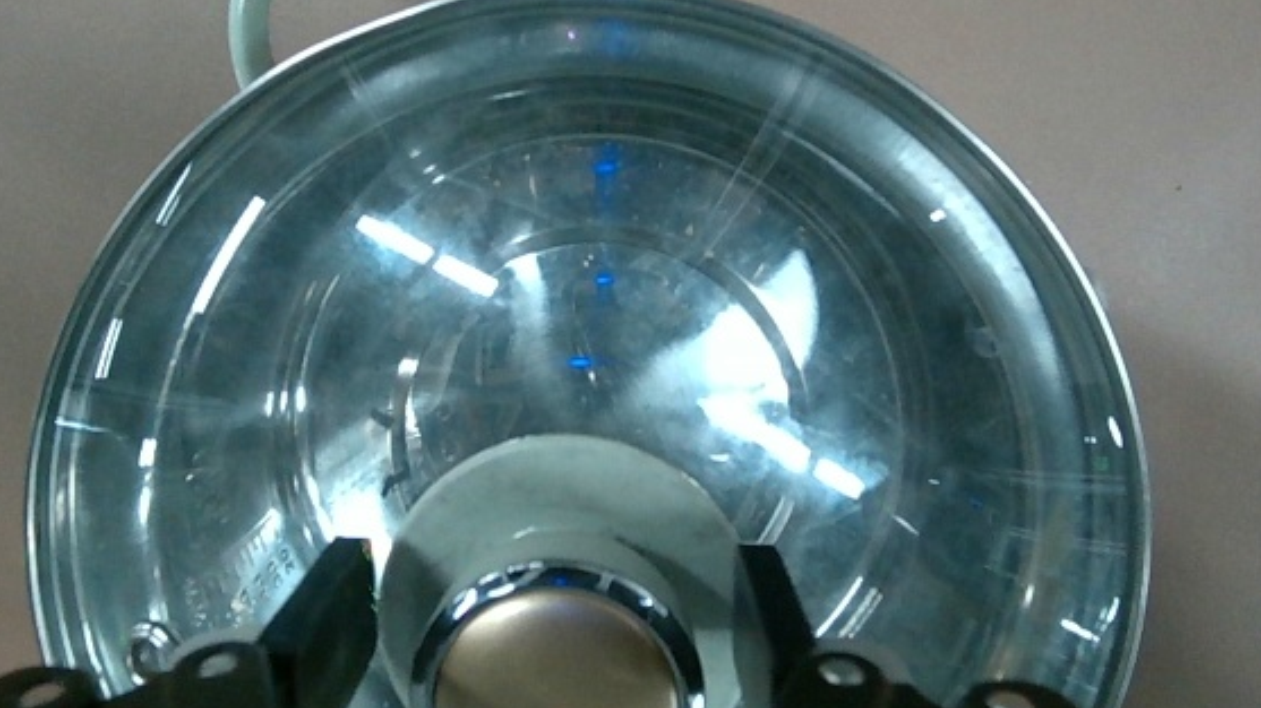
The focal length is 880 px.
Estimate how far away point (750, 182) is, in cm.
23.5
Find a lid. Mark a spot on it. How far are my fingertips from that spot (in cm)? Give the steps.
Where the fingertips would meet: pixel (554, 610), depth ≈ 16.4 cm
Lid: pixel (635, 213), depth ≈ 26.6 cm
Forward = object depth - fingertip depth = 26.6 - 16.4 = 10.2 cm
Right of the fingertips ≈ 1.8 cm
Down from the fingertips ≈ -8.2 cm
Straight-line distance = sqrt(forward^2 + right^2 + down^2) = sqrt(10.2^2 + 1.8^2 + (-8.2)^2) = 13.2 cm
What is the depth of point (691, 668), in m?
0.135
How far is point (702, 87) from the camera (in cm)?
19.2
